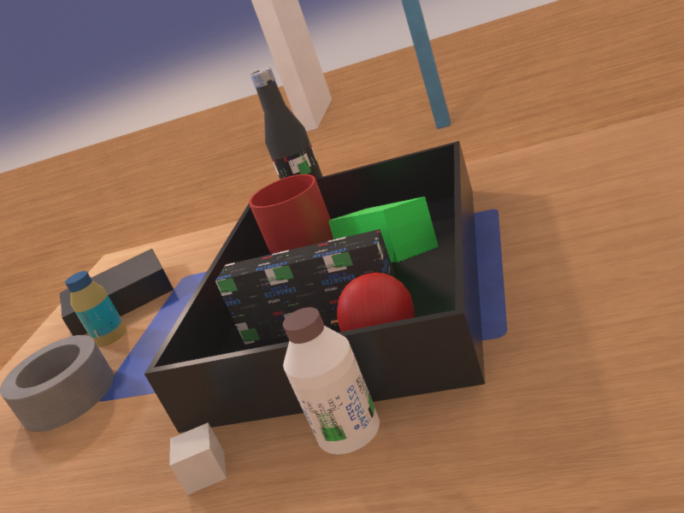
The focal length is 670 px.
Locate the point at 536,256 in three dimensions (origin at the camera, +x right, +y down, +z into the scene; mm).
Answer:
(208, 0, 714)

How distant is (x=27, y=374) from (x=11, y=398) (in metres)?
0.063

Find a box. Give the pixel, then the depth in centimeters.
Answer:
(123,287), 91.9 centimeters

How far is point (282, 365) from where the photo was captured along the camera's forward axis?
58.8 cm

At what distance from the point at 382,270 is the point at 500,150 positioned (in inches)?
84.58

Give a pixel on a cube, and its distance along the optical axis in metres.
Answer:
[197,458], 0.556 metres

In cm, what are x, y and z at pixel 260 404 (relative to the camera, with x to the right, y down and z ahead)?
(-7.5, 13.7, 61.6)

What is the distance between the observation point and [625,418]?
48.6cm

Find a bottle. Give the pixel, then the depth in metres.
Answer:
(95, 309), 0.844 metres

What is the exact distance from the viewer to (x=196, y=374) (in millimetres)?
609

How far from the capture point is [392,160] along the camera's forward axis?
35.30 inches

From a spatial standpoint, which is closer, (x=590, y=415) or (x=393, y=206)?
(x=590, y=415)

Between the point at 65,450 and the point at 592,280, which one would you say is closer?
the point at 592,280

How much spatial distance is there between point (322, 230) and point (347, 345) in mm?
301

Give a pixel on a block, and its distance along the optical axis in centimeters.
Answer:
(394,226), 70.0 centimeters

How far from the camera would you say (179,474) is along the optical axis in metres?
0.558

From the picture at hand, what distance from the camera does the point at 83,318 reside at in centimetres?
84.8

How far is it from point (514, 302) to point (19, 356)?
679 mm

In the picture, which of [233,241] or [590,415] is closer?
[590,415]

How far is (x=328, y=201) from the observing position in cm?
94.1

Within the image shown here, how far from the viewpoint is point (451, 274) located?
2.404 feet
